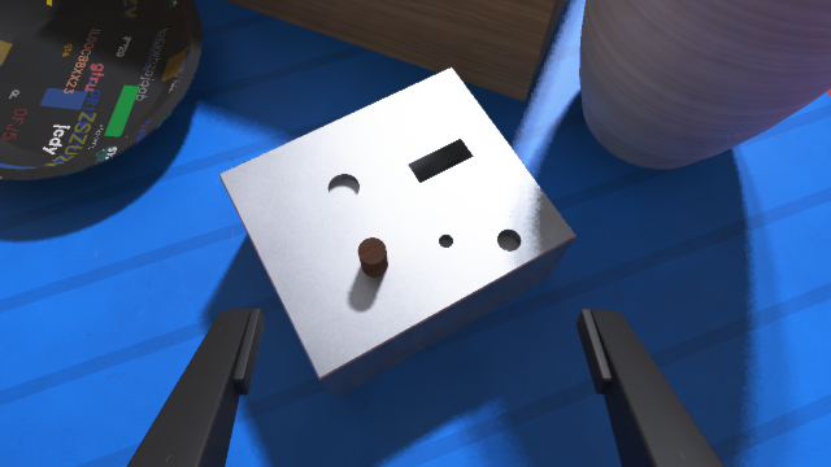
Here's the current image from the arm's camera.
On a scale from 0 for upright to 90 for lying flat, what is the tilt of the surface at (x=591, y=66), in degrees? 11
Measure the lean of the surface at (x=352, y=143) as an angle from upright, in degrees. 90
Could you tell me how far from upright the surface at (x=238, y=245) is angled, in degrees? 90
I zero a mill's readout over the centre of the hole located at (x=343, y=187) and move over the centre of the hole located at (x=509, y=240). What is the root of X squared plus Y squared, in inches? 2
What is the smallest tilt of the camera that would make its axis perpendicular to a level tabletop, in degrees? 23
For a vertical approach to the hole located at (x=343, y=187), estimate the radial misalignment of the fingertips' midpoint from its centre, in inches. 2
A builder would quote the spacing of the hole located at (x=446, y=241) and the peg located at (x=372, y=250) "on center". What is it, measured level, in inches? 1
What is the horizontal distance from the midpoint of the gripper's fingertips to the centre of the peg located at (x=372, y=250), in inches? 1
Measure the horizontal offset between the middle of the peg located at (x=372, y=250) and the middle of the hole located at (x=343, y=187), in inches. 1
